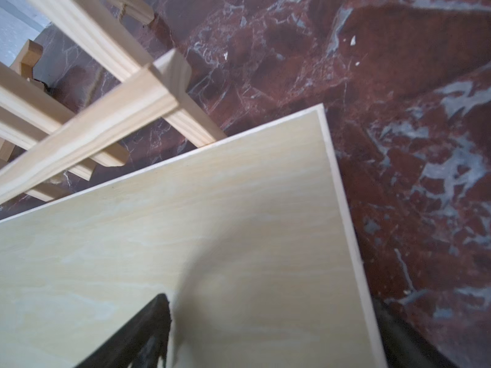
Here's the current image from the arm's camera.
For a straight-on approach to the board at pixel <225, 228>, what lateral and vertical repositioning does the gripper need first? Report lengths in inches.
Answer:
Left 0.8 inches / up 0.9 inches
